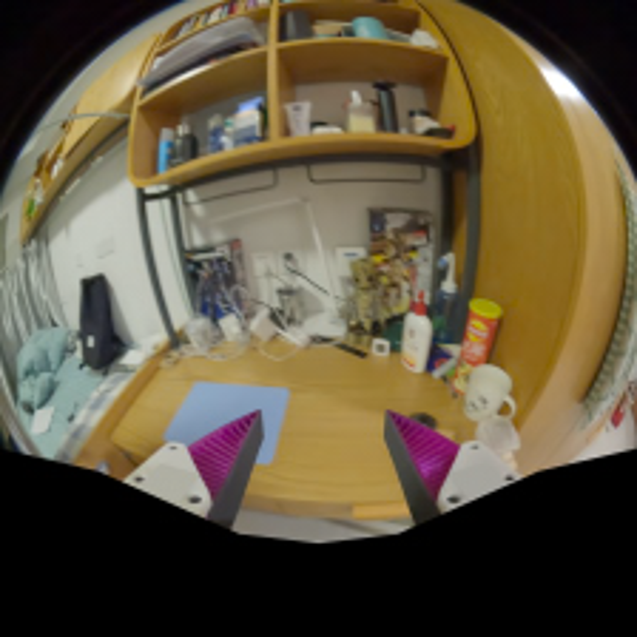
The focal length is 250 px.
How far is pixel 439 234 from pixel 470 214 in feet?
0.711

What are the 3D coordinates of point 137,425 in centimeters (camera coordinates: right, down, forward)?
(-45.8, 27.2, 45.5)

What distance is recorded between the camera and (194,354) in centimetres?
71.9

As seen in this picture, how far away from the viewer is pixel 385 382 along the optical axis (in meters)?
0.559

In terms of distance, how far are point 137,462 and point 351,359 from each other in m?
0.639

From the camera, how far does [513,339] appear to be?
0.383 metres

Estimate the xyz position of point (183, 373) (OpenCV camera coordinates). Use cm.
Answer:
(-39.8, 16.5, 64.1)

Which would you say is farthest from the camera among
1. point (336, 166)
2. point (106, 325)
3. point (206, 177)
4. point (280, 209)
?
point (106, 325)

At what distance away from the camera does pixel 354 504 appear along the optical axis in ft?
1.047

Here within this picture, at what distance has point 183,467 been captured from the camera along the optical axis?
0.078 meters

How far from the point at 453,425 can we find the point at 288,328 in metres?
0.520

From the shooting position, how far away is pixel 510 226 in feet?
1.174

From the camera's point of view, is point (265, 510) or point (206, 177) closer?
point (265, 510)

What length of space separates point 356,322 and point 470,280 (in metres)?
0.336

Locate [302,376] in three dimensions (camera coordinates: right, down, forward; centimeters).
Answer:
(-4.0, 14.7, 60.8)

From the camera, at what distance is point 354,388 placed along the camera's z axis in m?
0.556

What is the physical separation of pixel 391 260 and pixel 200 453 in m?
0.691

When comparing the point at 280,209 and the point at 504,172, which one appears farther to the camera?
the point at 280,209

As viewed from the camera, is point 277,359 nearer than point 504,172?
No

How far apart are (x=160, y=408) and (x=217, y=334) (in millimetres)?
348

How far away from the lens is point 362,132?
1.240 ft

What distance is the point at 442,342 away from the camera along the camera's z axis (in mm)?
650

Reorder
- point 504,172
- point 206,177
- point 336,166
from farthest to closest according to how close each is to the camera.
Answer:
point 336,166 → point 206,177 → point 504,172
